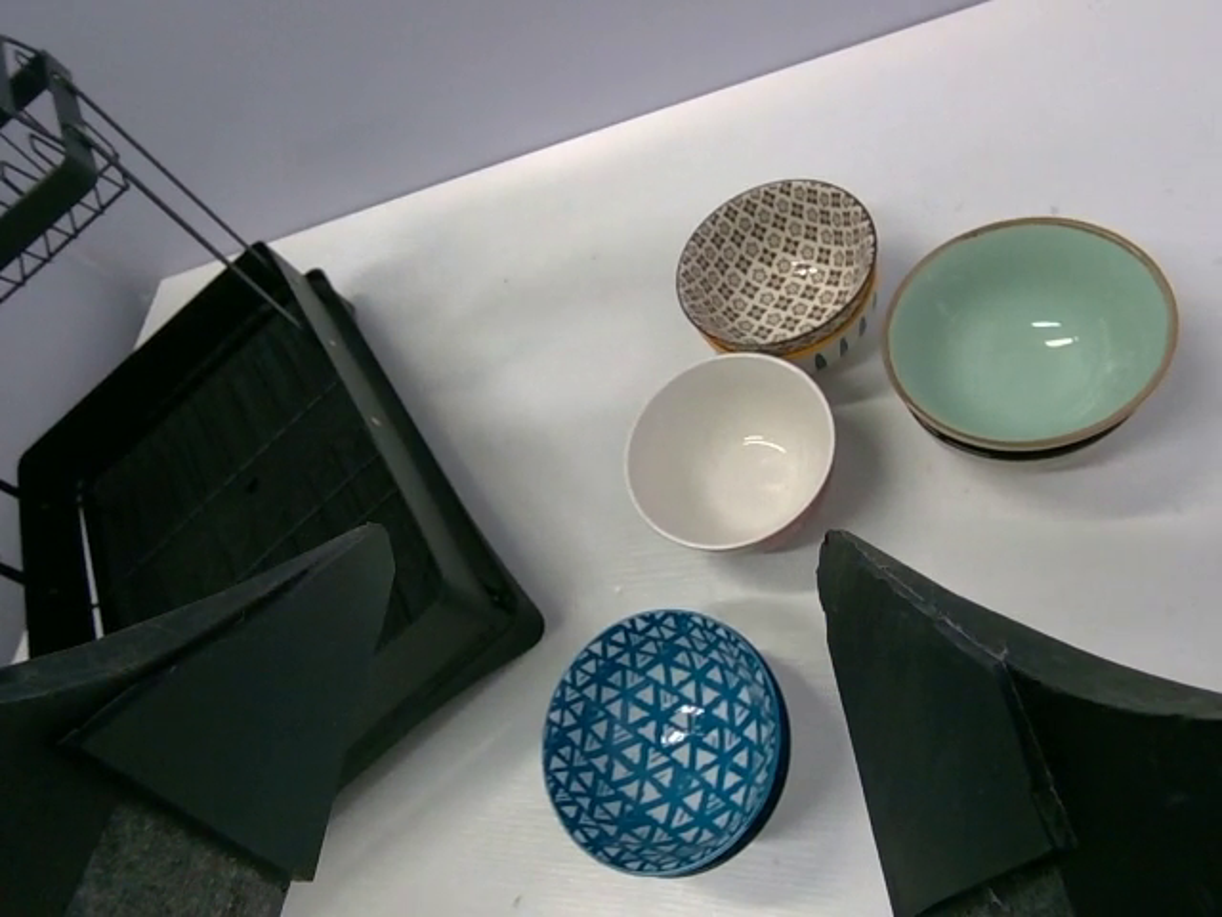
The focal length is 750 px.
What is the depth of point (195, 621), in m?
0.094
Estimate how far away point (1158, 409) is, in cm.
37.9
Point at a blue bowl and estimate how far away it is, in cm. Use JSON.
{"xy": [669, 721], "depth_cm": 39.2}
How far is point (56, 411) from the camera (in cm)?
79.4
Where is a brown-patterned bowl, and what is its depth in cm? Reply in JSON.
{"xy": [778, 266], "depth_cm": 48.5}
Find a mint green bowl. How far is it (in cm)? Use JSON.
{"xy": [1028, 335], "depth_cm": 37.1}
